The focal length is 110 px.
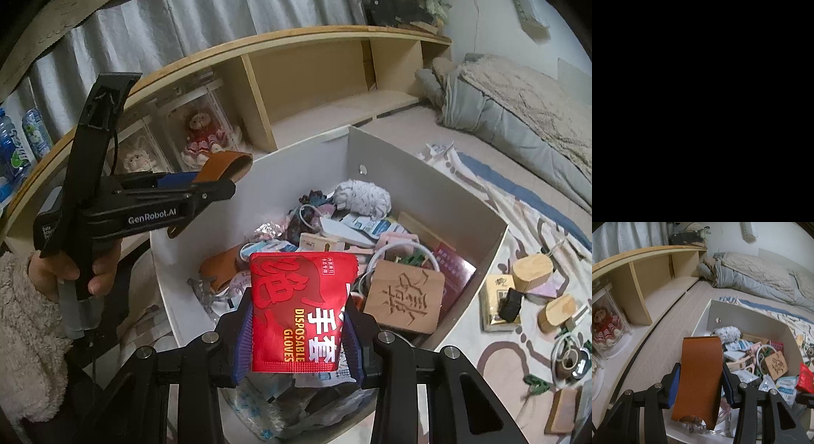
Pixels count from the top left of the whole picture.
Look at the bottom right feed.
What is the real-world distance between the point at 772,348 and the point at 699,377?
25.3 centimetres

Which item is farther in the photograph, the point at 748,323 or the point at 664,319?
the point at 664,319

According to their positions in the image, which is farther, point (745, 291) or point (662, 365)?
point (745, 291)

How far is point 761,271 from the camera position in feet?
2.065

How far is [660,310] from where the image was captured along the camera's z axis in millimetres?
439

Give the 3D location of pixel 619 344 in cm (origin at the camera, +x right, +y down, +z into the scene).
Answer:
(-28.9, 3.5, 27.6)

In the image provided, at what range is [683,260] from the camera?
0.742m

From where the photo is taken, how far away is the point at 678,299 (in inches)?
22.14

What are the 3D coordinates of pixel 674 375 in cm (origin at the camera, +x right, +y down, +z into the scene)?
(-2.6, 3.9, 9.0)

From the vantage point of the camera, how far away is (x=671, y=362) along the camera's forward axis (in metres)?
0.281

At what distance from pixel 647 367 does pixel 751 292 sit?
2.536 ft

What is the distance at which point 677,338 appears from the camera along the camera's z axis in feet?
1.150

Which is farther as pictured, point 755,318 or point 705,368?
point 755,318

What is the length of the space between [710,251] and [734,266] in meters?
0.522

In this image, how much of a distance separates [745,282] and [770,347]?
0.574 m

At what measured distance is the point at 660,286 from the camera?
704mm

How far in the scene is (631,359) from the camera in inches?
10.93
